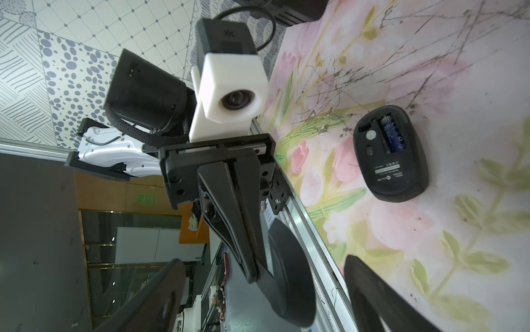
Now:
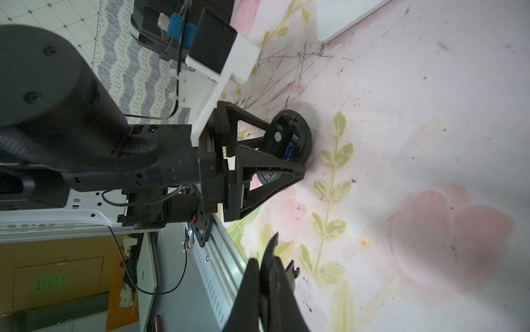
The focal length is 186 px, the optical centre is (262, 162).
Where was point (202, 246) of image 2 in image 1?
[276, 213]
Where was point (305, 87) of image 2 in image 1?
[469, 64]
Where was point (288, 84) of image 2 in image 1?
[434, 58]
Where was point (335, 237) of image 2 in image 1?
[481, 273]
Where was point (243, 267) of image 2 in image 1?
[322, 249]
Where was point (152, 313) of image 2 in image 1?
[221, 249]
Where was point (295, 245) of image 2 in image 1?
[405, 257]
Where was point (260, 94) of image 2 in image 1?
[379, 66]
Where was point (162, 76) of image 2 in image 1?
hidden
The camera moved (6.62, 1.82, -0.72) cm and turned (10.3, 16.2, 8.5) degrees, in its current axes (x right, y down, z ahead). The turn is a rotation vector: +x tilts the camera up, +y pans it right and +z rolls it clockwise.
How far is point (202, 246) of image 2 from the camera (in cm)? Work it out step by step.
In image 1: (276, 213)
Lens distortion: small, but non-square pixels can throw off triangulation
Depth by eye ≈ 39.8 cm
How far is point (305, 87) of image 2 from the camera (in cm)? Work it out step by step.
In image 1: (469, 64)
Lens distortion: small, but non-square pixels can throw off triangulation
Depth by eye ≈ 23.1 cm
